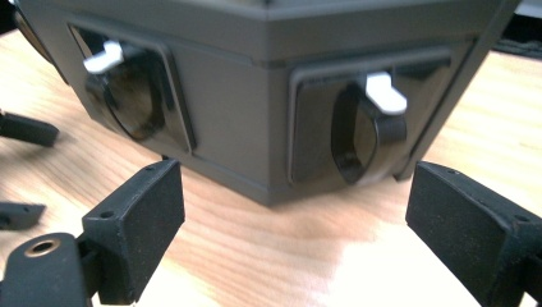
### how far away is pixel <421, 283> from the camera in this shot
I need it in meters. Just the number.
0.133

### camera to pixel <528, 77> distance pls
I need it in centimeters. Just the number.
25.7

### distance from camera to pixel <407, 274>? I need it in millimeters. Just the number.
136

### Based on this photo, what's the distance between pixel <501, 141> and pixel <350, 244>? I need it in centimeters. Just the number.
15.0

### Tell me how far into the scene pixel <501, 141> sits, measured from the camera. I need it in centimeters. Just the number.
20.2

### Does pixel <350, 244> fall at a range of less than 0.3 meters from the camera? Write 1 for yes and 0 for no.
1

